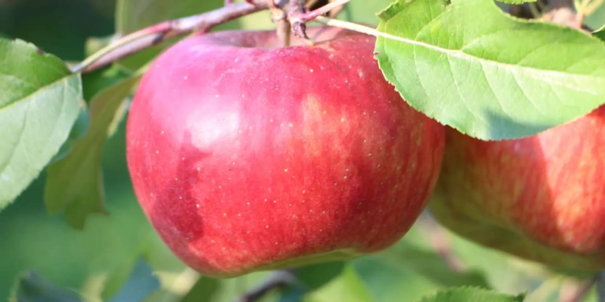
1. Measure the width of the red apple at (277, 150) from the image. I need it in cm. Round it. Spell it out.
Eight centimetres.
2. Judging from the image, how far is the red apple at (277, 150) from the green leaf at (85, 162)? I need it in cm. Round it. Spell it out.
Ten centimetres.
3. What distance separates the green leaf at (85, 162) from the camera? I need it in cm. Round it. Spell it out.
Thirty-one centimetres.
